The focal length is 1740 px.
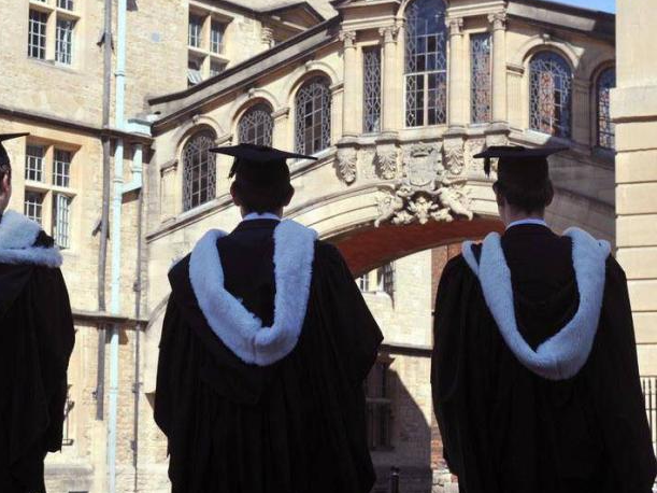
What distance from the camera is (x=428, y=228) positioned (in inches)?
1065

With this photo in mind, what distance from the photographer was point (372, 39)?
2636 centimetres

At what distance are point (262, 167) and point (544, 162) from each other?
41.9 inches

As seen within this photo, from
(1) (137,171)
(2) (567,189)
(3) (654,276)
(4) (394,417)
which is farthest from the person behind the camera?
(4) (394,417)

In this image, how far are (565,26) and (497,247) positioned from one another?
18491 millimetres

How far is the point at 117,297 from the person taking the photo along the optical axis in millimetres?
28903

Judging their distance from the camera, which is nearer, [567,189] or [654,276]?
[654,276]

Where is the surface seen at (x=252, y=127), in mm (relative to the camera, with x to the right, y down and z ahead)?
(-1250, -1945, 28447)

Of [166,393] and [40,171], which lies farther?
[40,171]

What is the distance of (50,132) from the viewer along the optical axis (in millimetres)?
28022

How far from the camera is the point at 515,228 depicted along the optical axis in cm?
658

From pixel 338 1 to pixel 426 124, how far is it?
233cm

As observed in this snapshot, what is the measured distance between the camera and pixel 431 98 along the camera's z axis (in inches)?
1019

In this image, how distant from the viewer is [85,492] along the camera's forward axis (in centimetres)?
2789

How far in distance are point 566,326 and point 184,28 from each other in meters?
24.5

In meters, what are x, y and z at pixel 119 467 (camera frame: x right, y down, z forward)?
(-3.43, 3.64, 28.44)

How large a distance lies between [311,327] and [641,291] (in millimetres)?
11815

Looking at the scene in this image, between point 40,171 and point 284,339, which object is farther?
point 40,171

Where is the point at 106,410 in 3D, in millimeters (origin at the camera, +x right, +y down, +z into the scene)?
(-3634, 2691, 28370)

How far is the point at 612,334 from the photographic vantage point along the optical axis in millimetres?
6535

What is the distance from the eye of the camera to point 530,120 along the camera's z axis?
82.0 ft

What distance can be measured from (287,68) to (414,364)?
33.7ft

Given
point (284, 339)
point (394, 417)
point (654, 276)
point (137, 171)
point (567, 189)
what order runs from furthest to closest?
point (394, 417)
point (137, 171)
point (567, 189)
point (654, 276)
point (284, 339)
